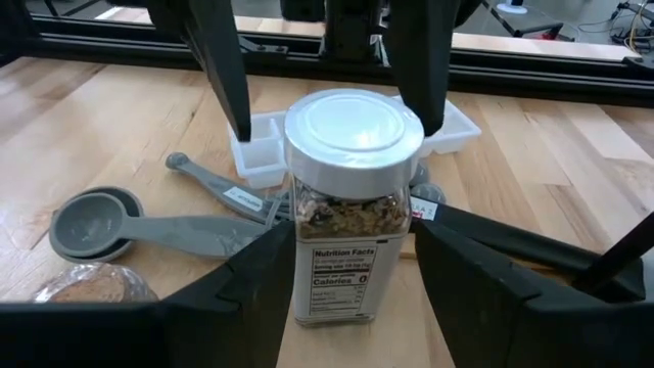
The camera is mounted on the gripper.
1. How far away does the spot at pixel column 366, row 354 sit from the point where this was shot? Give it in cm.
15.4 cm
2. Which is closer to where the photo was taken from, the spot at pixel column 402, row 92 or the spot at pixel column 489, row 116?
the spot at pixel column 402, row 92
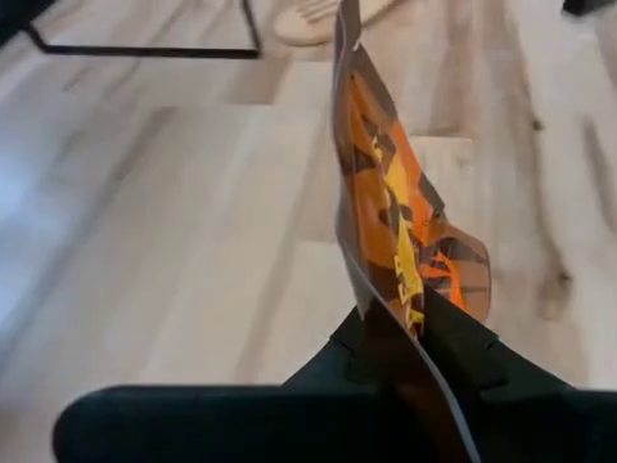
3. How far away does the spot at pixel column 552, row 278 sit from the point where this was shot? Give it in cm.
17.6 cm
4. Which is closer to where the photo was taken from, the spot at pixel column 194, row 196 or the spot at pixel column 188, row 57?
the spot at pixel column 194, row 196
